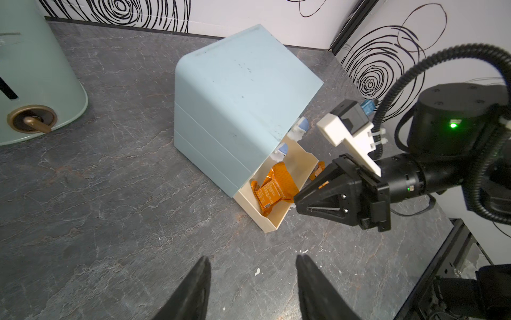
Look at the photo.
Estimate how far the orange cookie sits to the left or right of the gripper tips.
[A] 38 mm to the right
[B] 38 mm to the left

[A]

How far away along the pointing direction is the orange cookie from the gripper fingertips?
[A] 188 mm
[B] 100 mm

[A]

